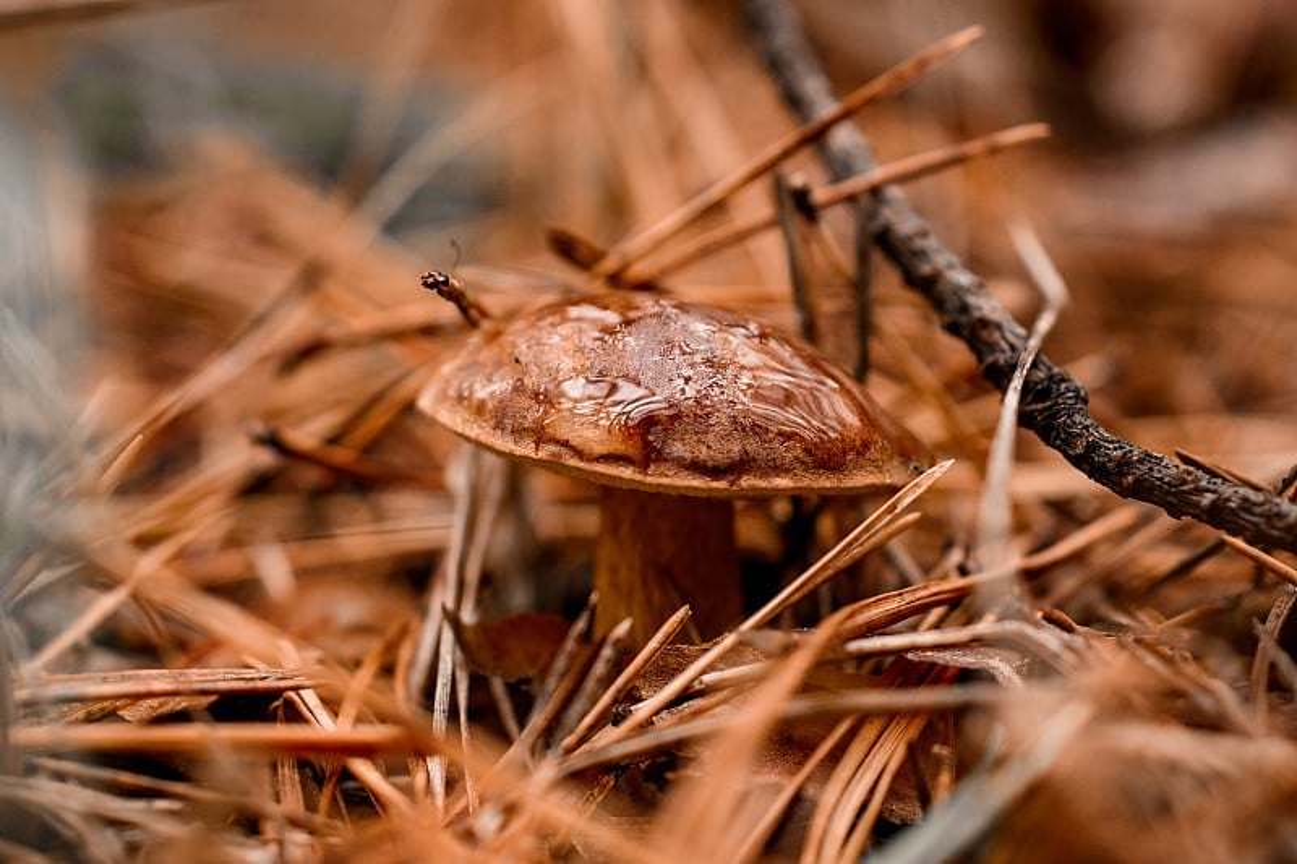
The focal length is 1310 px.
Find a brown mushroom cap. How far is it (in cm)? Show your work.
Position in the image: (667, 404)
Edge pixels: (443, 370), (924, 453)
Span in the image = √((924 - 443)² + (453 - 370)²) = 488 px
Physical span ≈ 4.4 cm
Depth = focal length · physical span / span in the image = 1310 · 4.4 / 488 = 11.8 cm
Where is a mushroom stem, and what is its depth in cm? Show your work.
Position in the image: (665, 561)
Edge pixels: (599, 532), (741, 594)
Span in the image = √((741 - 599)² + (594 - 532)²) = 155 px
Physical span ≈ 1.6 cm
Depth = focal length · physical span / span in the image = 1310 · 1.6 / 155 = 13.5 cm
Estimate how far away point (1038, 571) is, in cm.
14.4
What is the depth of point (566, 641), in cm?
13.3
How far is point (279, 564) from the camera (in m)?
0.17
